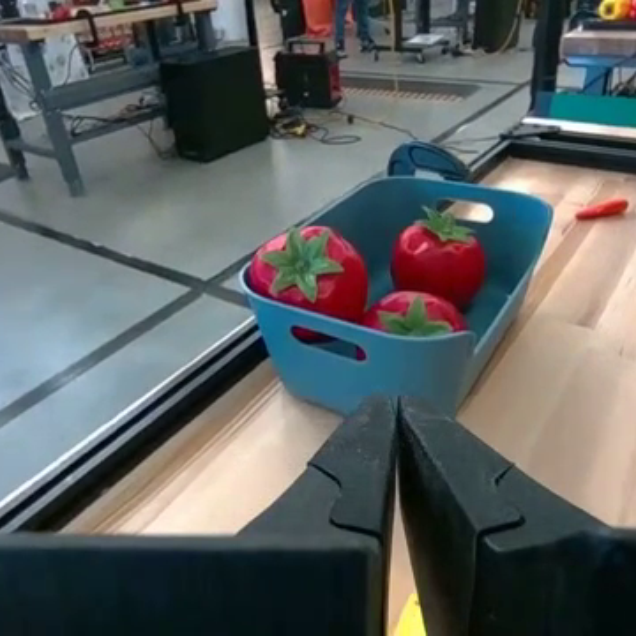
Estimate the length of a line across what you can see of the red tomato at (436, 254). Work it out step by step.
Real size ≈ 6.5 cm
Edges: (397, 243), (485, 269)
Size in pixels = sqrt((485 - 397)^2 + (269 - 243)^2) = 92 px
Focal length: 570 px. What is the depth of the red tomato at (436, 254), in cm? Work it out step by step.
Depth = focal length * real size / size in pixels = 570 * 6.5 / 92 = 40.3 cm
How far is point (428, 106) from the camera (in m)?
4.539
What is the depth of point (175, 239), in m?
2.765
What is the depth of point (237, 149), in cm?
388.2
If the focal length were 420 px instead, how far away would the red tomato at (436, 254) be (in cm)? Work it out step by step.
Depth = focal length * real size / size in pixels = 420 * 6.5 / 92 = 29.7 cm
